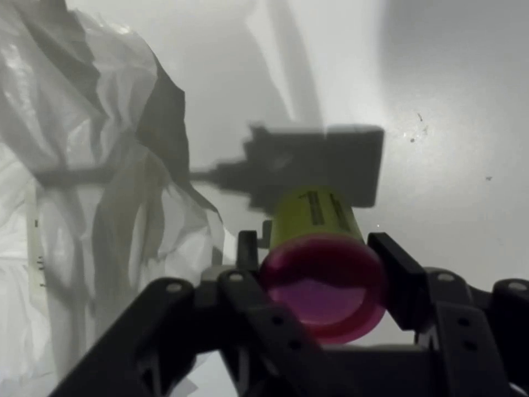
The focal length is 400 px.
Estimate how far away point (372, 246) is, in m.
0.16
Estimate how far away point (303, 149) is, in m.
0.20
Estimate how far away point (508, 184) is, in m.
0.20
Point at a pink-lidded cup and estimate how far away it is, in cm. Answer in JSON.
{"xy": [325, 276], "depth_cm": 13.8}
